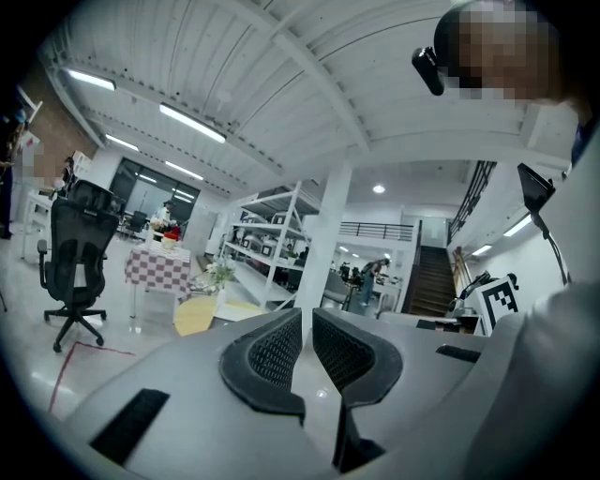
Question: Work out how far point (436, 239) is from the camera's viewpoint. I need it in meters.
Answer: It's 5.351m away.

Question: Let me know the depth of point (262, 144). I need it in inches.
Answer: I'd say 90.6in.

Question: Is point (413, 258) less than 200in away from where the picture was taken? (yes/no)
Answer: Yes

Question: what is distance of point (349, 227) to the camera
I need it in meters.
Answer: Around 7.721m.

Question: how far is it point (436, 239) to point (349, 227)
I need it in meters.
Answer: approx 4.521m

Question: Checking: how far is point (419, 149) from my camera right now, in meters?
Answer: Looks like 1.276m.

